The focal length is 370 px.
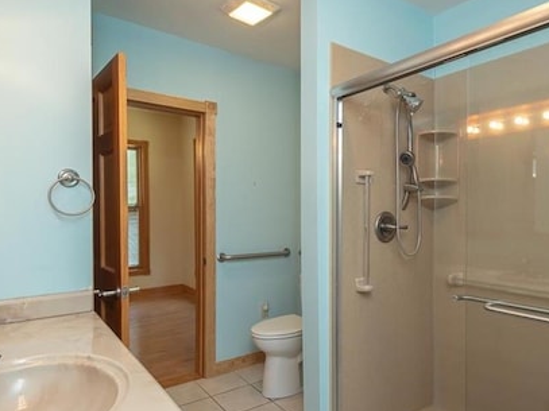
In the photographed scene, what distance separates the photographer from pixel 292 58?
303 centimetres

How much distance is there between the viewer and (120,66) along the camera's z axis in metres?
1.65

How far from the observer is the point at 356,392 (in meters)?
1.90

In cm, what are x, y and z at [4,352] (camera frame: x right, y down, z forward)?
(-80, 45, 120)

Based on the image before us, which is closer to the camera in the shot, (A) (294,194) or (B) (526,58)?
(B) (526,58)

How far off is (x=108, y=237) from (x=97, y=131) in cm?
53

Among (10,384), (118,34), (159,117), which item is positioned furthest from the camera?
(159,117)

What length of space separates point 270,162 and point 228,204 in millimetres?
522

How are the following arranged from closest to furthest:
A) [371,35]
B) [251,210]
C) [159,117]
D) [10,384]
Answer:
[10,384], [371,35], [251,210], [159,117]

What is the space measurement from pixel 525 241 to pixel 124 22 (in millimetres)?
2788

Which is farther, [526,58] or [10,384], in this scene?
[526,58]

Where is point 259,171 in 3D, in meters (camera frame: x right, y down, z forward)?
(-0.10, -0.28, 3.08)

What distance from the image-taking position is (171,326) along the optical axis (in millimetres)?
4067

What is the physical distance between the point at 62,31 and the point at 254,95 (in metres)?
1.57

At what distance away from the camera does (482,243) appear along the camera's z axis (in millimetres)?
1931

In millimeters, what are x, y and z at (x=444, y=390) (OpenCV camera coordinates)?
(1075, 1164, 2160)

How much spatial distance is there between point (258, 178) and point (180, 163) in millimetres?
2768

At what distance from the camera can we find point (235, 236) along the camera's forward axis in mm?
2949

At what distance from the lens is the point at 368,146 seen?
1.99m

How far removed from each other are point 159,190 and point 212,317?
10.4 feet

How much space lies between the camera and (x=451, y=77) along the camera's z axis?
211cm

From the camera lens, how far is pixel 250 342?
2.99 m

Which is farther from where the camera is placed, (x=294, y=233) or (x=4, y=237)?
(x=294, y=233)
